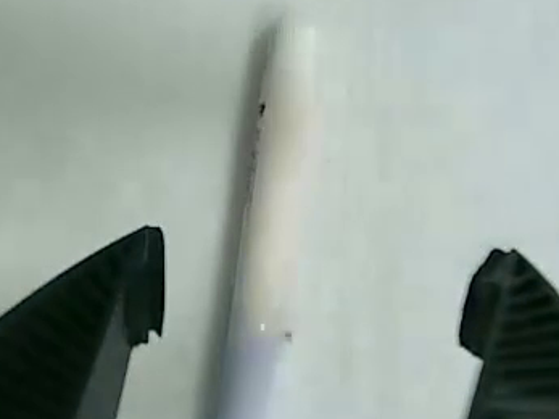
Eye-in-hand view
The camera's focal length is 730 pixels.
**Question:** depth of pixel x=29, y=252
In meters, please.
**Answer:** Pixel x=29, y=252 sits about 0.18 meters away.

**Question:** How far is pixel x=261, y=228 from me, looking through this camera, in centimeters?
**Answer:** Roughly 19 centimeters from the viewpoint.

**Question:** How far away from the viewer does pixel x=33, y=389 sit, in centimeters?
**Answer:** The depth is 9 centimeters.

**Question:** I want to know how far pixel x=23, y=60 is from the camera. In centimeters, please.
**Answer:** Looks like 17 centimeters.

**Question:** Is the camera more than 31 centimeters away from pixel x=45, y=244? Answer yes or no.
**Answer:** no

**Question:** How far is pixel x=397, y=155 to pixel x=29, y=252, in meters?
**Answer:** It comes to 0.10 meters.

